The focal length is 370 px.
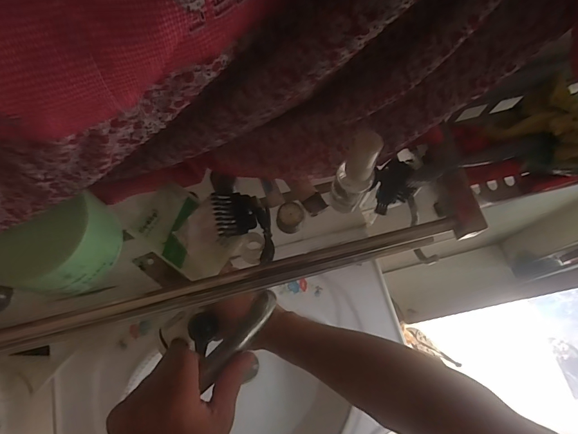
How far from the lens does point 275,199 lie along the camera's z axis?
0.324 meters

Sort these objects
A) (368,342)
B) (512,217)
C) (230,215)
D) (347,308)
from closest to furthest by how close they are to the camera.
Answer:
(230,215) < (368,342) < (347,308) < (512,217)

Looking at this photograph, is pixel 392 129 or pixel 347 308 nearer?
pixel 392 129

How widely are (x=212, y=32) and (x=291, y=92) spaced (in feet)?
0.188

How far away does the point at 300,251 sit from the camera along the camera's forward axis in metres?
0.682

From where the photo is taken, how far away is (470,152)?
381 millimetres

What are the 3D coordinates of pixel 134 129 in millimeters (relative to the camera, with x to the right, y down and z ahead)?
(-86, -49, 204)

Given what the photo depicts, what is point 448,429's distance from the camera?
35.2cm

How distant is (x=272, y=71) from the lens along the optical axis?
20.6 cm

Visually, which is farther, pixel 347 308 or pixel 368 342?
pixel 347 308

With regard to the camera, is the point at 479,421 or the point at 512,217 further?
the point at 512,217

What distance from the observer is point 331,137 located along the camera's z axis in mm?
295

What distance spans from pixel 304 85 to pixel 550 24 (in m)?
0.144

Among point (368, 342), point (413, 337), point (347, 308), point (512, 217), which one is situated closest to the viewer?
point (368, 342)

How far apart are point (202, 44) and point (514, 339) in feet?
5.487

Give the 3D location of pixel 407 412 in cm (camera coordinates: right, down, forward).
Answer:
(12.4, 20.4, 38.3)

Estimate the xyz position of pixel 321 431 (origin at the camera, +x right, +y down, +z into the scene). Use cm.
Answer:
(6.3, 41.4, 70.9)

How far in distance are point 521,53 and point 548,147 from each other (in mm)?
158

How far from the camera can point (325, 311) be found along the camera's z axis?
2.207 ft

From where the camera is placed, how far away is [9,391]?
0.649 metres

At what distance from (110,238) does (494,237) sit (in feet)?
4.292

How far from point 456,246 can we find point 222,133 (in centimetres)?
130.4

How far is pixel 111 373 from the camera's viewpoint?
0.622 m
